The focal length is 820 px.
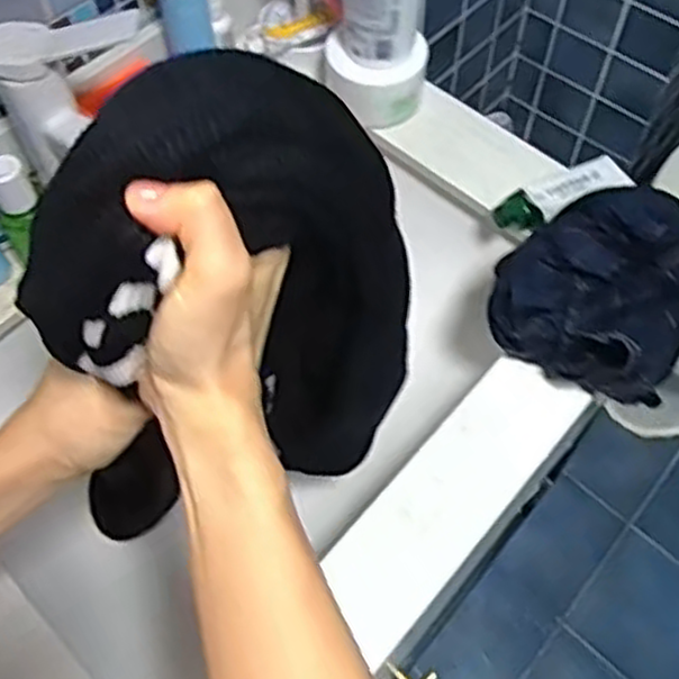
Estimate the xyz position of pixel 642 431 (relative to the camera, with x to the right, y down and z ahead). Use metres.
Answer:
(0.527, 0.151, 1.470)

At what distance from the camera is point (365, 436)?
57.0 cm

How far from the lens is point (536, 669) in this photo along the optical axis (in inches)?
52.16

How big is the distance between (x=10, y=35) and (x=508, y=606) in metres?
1.13

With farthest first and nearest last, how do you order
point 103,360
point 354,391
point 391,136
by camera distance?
point 391,136 > point 354,391 > point 103,360

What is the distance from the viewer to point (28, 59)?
0.53 m

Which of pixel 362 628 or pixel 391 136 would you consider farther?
pixel 391 136

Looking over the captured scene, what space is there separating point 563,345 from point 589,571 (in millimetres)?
913

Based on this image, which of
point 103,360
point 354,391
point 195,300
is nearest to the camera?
point 195,300

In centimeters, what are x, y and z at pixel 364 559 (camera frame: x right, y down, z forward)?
(1.6, 13.8, 56.1)

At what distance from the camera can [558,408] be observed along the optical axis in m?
0.60

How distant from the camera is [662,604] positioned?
135.6cm

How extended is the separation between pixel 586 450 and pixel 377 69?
0.95 meters

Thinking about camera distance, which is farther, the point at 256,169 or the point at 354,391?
the point at 354,391

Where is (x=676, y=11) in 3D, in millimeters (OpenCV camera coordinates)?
(489, -474, 1130)

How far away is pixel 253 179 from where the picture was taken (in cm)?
30.5

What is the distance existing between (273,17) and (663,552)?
1074 mm

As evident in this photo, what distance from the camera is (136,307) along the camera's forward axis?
323 mm

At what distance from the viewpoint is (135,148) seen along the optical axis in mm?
295

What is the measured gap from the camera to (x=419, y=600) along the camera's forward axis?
54.6 centimetres

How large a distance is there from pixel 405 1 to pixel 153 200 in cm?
40.1

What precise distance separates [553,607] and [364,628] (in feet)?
2.96
